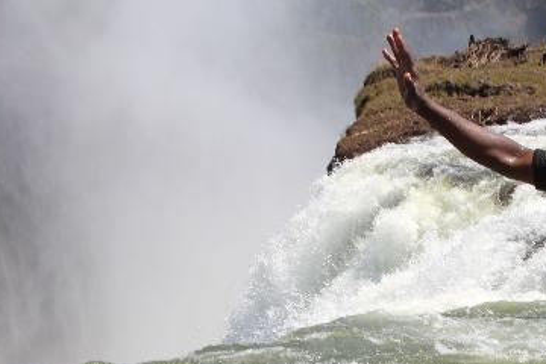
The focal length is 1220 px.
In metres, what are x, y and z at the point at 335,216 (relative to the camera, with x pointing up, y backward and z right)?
(-0.46, -16.52, 0.85)

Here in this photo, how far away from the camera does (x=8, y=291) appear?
39.7m

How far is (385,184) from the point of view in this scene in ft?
54.2

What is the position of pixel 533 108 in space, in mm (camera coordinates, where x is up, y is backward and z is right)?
(1300, -21204, 4549)

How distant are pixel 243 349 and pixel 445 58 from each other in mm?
22710

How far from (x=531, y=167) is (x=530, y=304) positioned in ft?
28.1

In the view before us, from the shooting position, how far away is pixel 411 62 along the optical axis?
11.0 feet

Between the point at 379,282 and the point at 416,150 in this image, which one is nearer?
the point at 379,282

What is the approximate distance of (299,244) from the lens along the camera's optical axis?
1682 cm

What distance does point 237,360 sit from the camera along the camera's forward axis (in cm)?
971

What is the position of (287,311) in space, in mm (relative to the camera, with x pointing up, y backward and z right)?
(-1694, -15947, 186)

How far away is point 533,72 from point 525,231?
45.7 feet

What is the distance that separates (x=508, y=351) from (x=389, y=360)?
925mm

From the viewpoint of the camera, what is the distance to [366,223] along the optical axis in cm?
1608

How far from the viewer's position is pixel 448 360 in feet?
29.7

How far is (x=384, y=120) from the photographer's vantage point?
21874mm

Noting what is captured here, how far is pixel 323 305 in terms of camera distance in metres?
14.6

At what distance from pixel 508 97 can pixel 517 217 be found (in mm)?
9476

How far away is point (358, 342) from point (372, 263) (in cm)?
533
